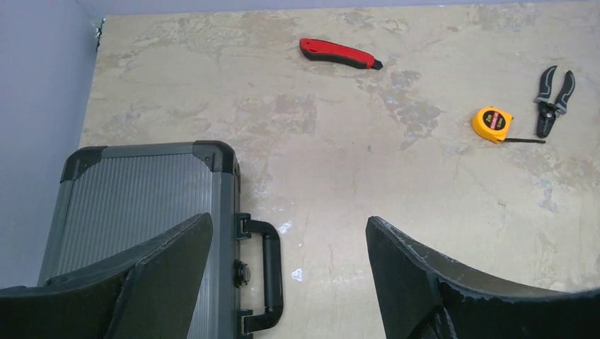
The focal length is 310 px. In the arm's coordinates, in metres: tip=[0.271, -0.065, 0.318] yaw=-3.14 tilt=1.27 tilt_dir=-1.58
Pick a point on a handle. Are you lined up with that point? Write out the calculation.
Handle: at (257, 323)
Spot straight below the gripper: (291, 279)
Offset right in the picture: about -0.041 m
Offset up in the picture: about -0.056 m
Picture right, in the arm's axes = (cos(yaw), sin(yaw)) = (cos(-3.14), sin(-3.14)) = (-1.000, -0.002)
Picture up, in the arm's axes = (-sin(yaw), cos(yaw)) = (0.002, -1.000)
Move = offset right * picture right + offset up * picture up = -0.041 * (-1.000, -0.002) + (-0.056) * (0.002, -1.000) = (0.041, 0.056) m
New position = tip + move = (0.271, -0.065) + (0.041, 0.056) = (0.312, -0.009) m
Distance to move = sqrt(0.041^2 + 0.056^2) = 0.069 m
Lined up (within 0.02 m)? 0.069 >= 0.02, so no
